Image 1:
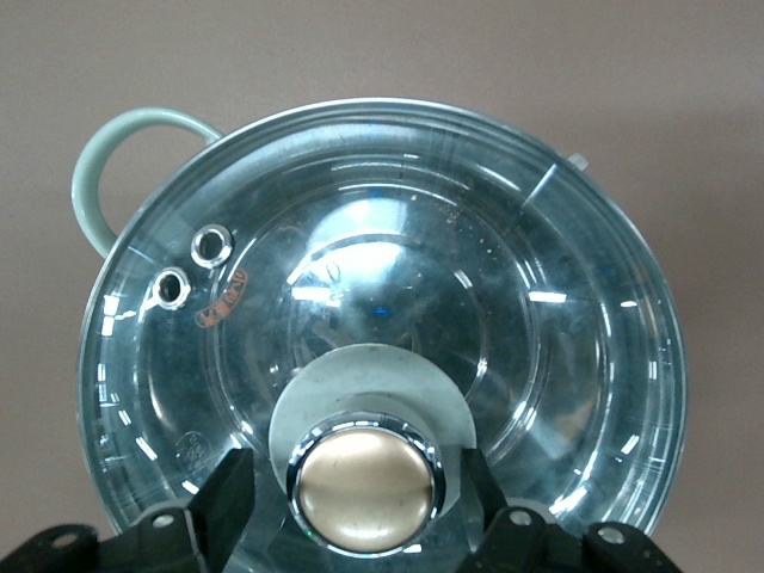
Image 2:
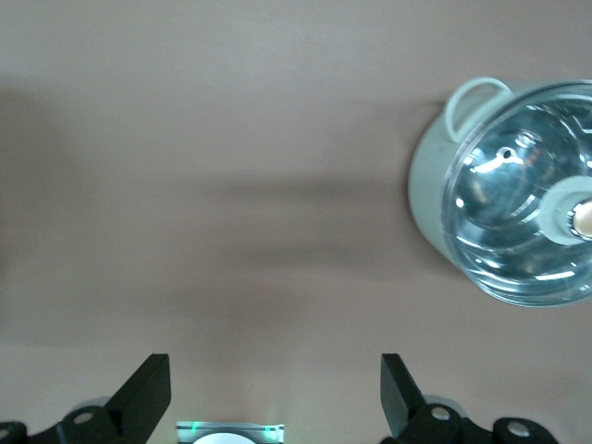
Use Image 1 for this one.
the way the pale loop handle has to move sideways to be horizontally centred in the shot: right.
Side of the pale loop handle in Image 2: right.
